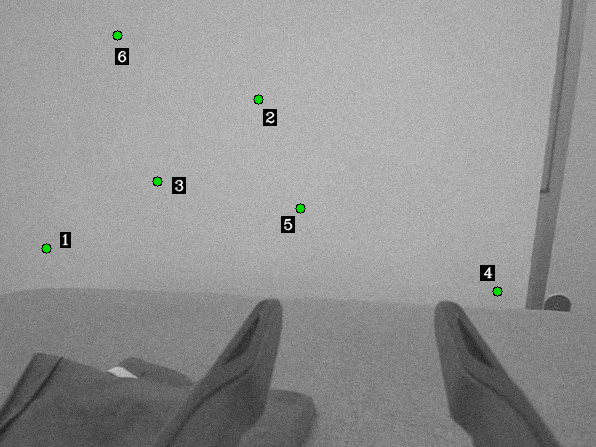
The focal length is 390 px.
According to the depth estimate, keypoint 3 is 69.7 cm from the camera.
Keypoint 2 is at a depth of 60.4 cm.
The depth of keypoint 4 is 60.0 cm.
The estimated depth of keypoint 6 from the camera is 62.7 cm.
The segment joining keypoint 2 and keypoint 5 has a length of 17.7 cm.
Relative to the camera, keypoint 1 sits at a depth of 79.8 cm.
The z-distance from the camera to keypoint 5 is 64.6 cm.
